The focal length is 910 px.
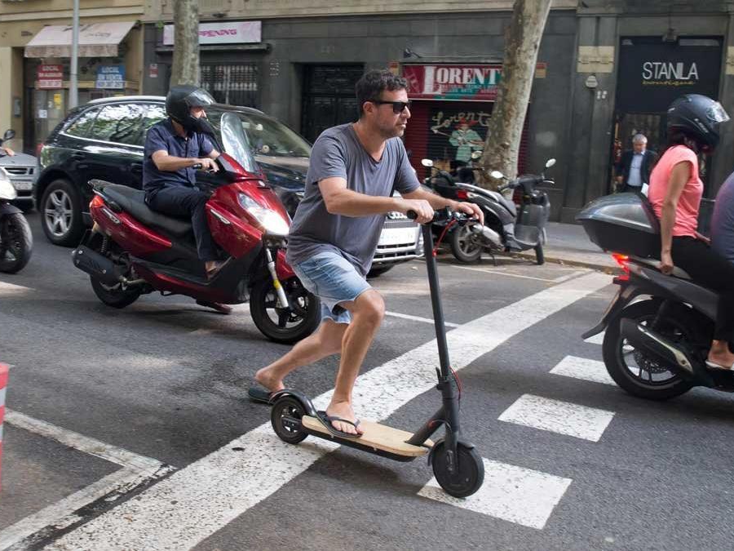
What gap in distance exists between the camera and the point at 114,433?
4603 millimetres

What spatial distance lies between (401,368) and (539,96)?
14024 mm

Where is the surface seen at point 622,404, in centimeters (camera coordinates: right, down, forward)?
(158, 79, 557)

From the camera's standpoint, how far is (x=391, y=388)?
5568 mm

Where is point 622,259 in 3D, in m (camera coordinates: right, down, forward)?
(1.61, -0.10, 5.69)

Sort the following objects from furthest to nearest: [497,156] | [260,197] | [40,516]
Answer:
[497,156], [260,197], [40,516]

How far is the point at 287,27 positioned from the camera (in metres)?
22.9

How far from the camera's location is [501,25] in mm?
19364

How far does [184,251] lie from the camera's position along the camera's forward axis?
6887mm

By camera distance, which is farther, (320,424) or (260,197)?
(260,197)

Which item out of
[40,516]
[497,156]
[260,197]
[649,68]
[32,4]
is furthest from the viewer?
[32,4]

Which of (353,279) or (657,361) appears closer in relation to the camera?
(353,279)

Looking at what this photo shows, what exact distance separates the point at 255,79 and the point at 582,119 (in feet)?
30.4

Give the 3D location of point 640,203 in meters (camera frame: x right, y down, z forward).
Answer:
(1.71, -0.45, 5.64)

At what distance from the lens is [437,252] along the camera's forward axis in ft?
41.7

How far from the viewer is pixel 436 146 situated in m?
21.1

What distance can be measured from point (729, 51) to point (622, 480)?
576 inches

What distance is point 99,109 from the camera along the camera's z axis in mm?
10994

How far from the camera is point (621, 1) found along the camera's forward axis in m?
17.9

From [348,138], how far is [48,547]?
2.11 meters

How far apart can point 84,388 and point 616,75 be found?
15115mm

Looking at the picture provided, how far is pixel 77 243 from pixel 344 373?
24.6 ft

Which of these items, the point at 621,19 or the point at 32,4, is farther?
the point at 32,4
